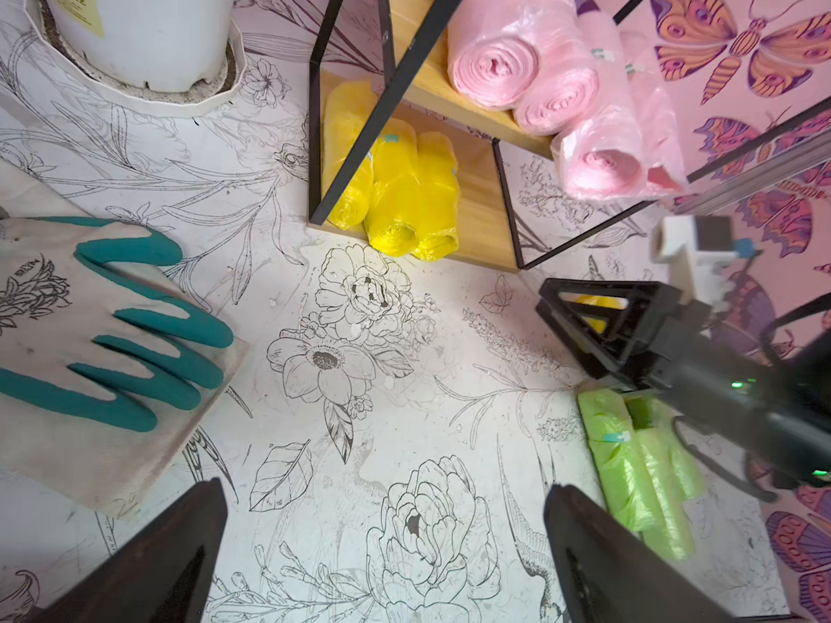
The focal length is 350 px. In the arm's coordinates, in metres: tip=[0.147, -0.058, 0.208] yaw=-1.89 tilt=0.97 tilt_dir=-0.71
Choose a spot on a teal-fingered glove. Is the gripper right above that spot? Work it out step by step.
Teal-fingered glove: pixel (22, 314)
Spot straight below the gripper: (257, 477)
Gap right in the image ≈ -0.150 m
Gap up in the image ≈ 0.086 m
Image right, in the arm's axes = (cos(yaw), sin(yaw)) = (cos(-1.89), sin(-1.89)) = (-0.314, -0.949)
Image up, in the arm's axes = (-sin(yaw), cos(yaw)) = (0.949, -0.314)
Move = gap right × image right + gap up × image up = -0.150 × (-0.314, -0.949) + 0.086 × (0.949, -0.314) = (0.129, 0.115) m
New position = tip + move = (0.147, -0.058) + (0.129, 0.115) = (0.276, 0.057) m
Distance to move = √(0.129² + 0.115²) = 0.173 m
Lined up (within 0.02 m)? 0.173 ≥ 0.02, so no
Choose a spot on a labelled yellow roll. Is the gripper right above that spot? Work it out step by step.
Labelled yellow roll: pixel (433, 213)
Spot straight below the gripper: (257, 477)
Gap right in the image ≈ 0.131 m
Gap up in the image ≈ 0.228 m
Image right, in the arm's axes = (cos(yaw), sin(yaw)) = (cos(-1.89), sin(-1.89)) = (-0.314, -0.949)
Image up, in the arm's axes = (-sin(yaw), cos(yaw)) = (0.949, -0.314)
Move = gap right × image right + gap up × image up = 0.131 × (-0.314, -0.949) + 0.228 × (0.949, -0.314) = (0.175, -0.196) m
New position = tip + move = (0.147, -0.058) + (0.175, -0.196) = (0.322, -0.254) m
Distance to move = √(0.175² + (-0.196)²) = 0.263 m
Lined up (within 0.02 m)? 0.263 ≥ 0.02, so no
